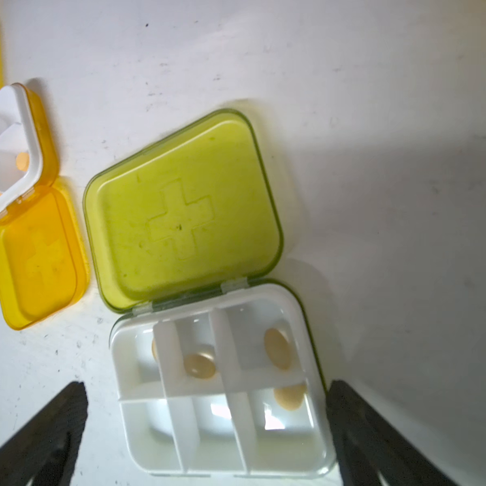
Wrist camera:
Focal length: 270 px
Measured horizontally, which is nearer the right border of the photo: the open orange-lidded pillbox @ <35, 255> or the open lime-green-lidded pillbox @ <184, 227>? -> the open lime-green-lidded pillbox
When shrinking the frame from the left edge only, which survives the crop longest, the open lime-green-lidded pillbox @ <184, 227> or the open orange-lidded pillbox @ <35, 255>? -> the open lime-green-lidded pillbox
